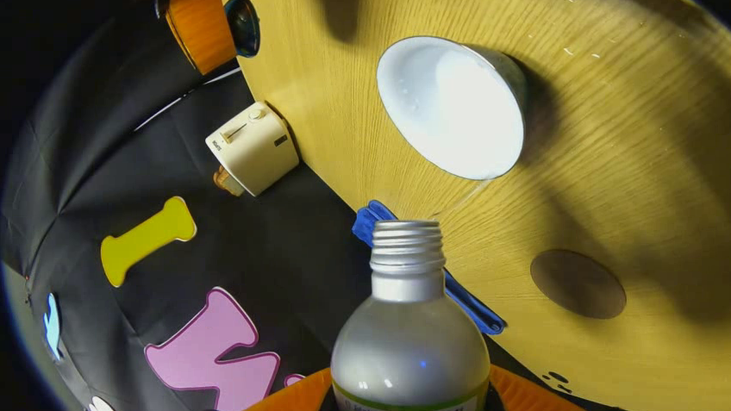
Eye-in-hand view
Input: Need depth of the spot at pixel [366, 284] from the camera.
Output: The spot at pixel [366, 284] sits about 54.1 centimeters away.
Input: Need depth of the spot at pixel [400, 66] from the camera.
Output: The spot at pixel [400, 66] sits about 11.7 centimeters away.
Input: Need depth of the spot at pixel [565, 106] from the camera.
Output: The spot at pixel [565, 106] sits about 10.6 centimeters away.
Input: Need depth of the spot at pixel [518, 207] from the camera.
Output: The spot at pixel [518, 207] sits about 19.0 centimeters away.
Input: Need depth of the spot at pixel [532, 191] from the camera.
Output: The spot at pixel [532, 191] sits about 16.8 centimeters away.
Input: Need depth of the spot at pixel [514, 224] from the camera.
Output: The spot at pixel [514, 224] sits about 20.8 centimeters away.
